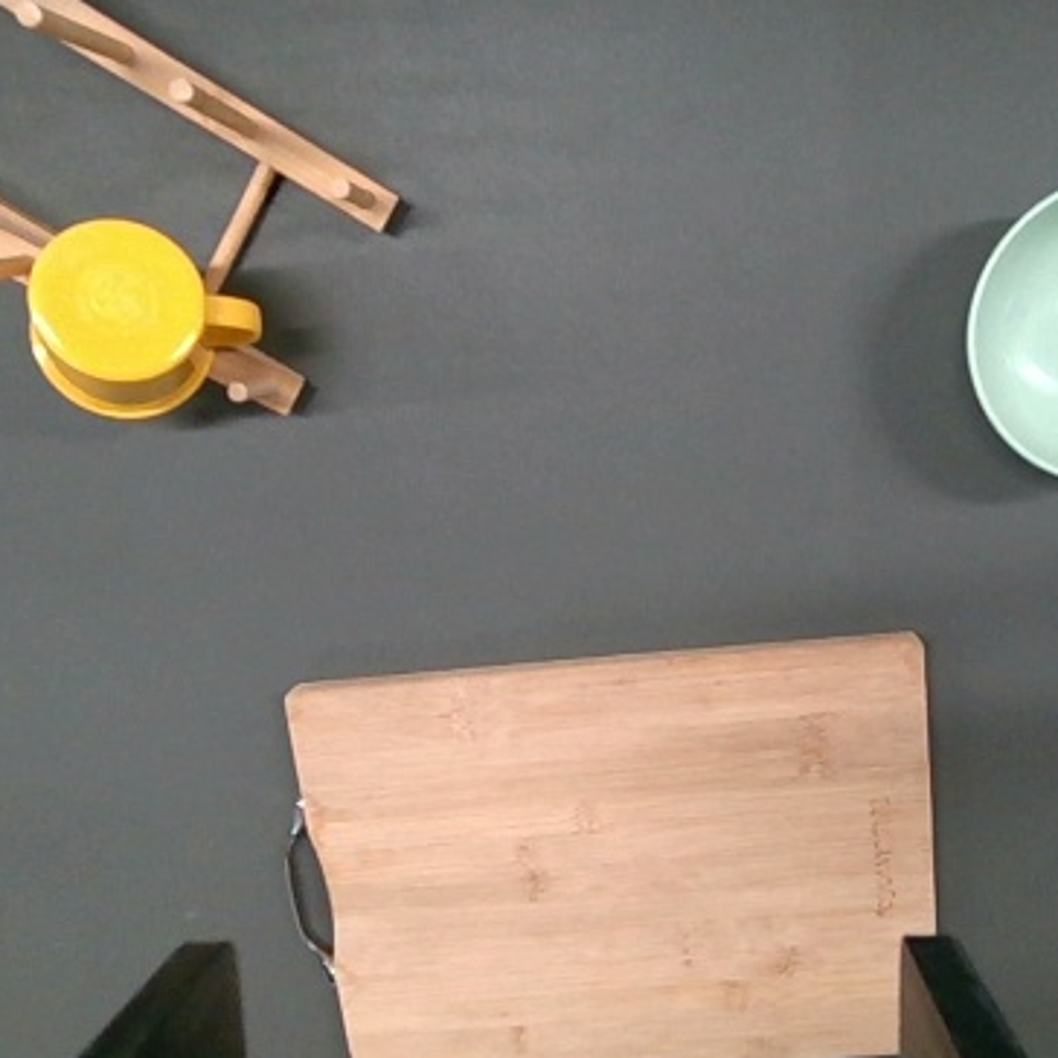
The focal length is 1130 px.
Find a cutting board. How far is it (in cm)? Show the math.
Position in the image: (632, 861)
Opposite edges: (328, 889), (931, 841)
Size in pixels = √((931 - 328)² + (889 - 841)²) = 605 px
Actual size ≈ 32.4 cm
Depth = focal length · actual size / size in pixels = 1130 · 32.4 / 605 = 60.5 cm
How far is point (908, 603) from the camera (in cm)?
57.6
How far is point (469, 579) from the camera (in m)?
0.581
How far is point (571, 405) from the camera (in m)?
0.560
